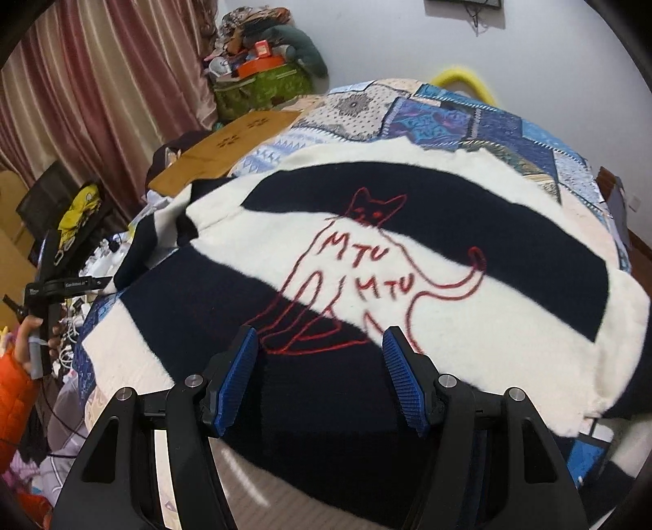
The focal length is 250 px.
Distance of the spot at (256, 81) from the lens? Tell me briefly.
Around 111.3cm.
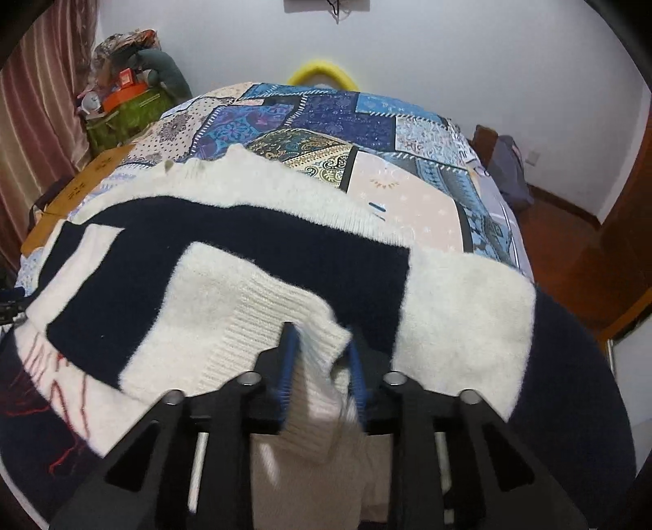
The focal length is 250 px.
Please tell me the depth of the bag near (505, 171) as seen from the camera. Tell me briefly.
I'd estimate 84.4cm.
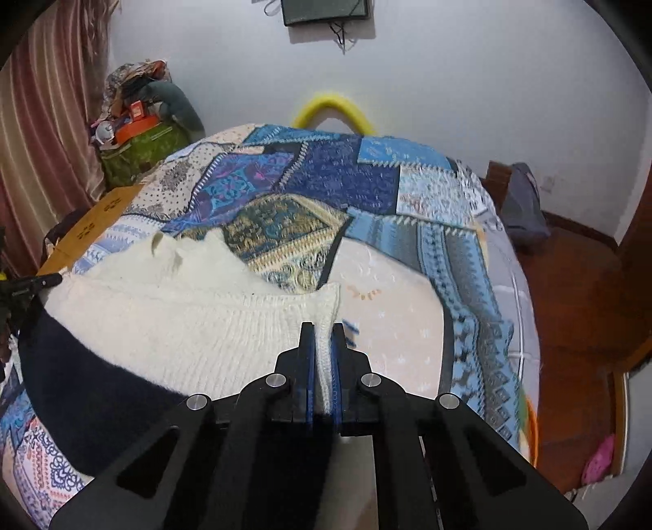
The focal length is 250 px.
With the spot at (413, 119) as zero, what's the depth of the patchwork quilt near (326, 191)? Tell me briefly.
-58.9cm, approximately.
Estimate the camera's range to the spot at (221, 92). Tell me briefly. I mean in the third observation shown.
About 110.7cm.
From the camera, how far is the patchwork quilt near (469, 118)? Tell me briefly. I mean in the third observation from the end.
Depth: 43.3cm.
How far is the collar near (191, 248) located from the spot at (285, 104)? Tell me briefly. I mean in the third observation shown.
It comes to 122.7cm.
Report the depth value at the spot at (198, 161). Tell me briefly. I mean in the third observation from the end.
I'd estimate 63.6cm.
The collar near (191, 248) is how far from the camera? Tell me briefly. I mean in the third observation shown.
The collar near (191, 248) sits about 22.1cm away.
